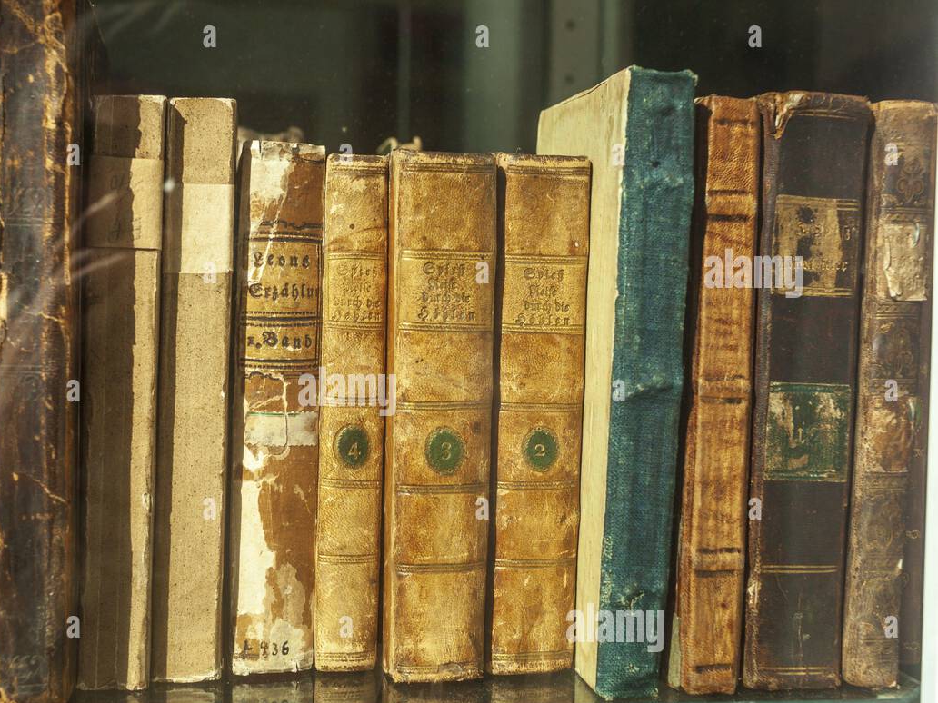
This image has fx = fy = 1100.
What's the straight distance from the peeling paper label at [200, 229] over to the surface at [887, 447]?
I get 225 mm.
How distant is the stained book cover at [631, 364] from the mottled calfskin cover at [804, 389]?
Roughly 58 mm in a straight line.
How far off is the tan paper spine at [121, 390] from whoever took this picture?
It's 335 mm away.
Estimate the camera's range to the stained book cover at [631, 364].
335 mm.
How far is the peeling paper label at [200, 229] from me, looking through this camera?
337 mm.
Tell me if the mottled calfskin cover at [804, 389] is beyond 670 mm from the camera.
no
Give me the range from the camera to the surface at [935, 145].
I'd estimate 344 mm.
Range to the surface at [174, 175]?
338 mm from the camera.
